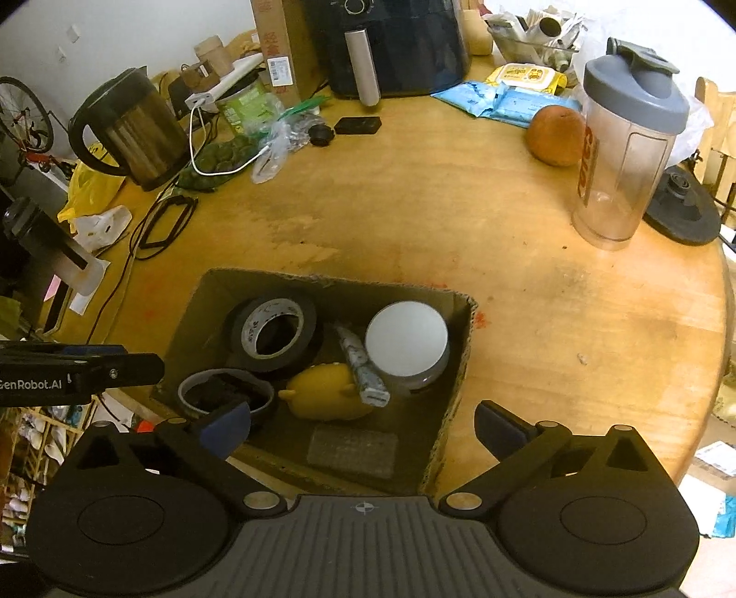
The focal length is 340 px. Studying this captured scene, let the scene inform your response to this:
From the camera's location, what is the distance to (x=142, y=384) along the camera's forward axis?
163mm

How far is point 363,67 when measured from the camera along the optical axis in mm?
408

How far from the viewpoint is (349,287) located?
24.8 centimetres

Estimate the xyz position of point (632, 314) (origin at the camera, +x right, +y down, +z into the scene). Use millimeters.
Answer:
(244, -4, 243)

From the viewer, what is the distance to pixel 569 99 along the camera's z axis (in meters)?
0.35

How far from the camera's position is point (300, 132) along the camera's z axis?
0.49 m

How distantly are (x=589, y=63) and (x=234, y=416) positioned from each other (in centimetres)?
32.5

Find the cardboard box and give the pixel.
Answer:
(460, 368)

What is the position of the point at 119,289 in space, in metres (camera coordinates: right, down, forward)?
(-0.396, -0.048, 0.456)

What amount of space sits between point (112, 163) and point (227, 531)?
81.2cm

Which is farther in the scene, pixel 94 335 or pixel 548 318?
pixel 94 335

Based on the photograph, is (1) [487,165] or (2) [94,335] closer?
(1) [487,165]

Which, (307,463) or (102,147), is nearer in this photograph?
(307,463)

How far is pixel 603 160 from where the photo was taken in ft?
0.69

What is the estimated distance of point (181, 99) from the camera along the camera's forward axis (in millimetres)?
650

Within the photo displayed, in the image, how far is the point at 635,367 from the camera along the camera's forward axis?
22.2 centimetres

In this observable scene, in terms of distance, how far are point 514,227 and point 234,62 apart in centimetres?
59.9

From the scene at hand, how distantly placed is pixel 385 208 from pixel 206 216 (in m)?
0.28

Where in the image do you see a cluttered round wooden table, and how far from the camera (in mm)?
(460, 221), 341 mm

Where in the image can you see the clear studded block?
(352, 451)
